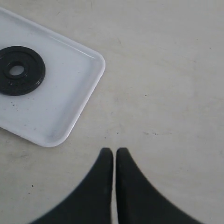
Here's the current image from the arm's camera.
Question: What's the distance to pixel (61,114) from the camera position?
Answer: about 38.0 cm

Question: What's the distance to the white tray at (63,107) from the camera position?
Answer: about 38.5 cm

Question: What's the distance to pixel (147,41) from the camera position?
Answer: about 45.7 cm

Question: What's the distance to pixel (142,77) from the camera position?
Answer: about 42.5 cm

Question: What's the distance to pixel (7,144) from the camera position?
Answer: about 35.4 cm

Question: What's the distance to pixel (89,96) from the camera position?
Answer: about 38.8 cm

